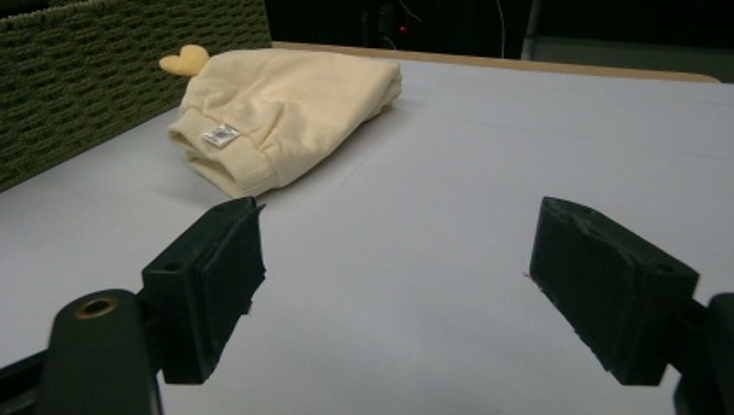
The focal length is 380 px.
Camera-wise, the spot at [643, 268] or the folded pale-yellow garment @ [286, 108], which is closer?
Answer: the spot at [643, 268]
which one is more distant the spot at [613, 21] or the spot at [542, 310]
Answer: the spot at [613, 21]
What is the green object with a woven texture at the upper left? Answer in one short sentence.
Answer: It looks like the side of a woven basket.
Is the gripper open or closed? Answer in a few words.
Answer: It is open.
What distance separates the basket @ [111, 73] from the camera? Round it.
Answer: 37 cm
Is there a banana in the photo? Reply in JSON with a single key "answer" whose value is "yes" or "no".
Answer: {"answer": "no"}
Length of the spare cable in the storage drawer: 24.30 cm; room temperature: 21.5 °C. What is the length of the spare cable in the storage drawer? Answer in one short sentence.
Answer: The spare cable in the storage drawer is 24.30 cm long.
